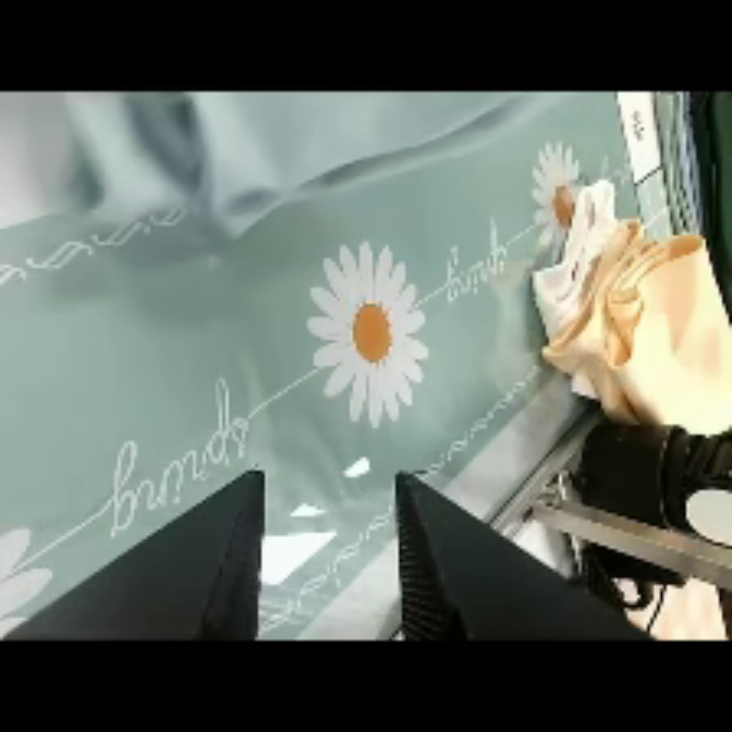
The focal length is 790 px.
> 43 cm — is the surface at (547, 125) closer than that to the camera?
No.
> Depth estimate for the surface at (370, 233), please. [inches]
20.1 in.
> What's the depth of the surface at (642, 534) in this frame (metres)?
0.551 m.
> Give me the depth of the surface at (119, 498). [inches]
14.4 in.
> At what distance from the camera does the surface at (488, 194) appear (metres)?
0.620 m.
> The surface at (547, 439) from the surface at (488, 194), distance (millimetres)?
214 mm.
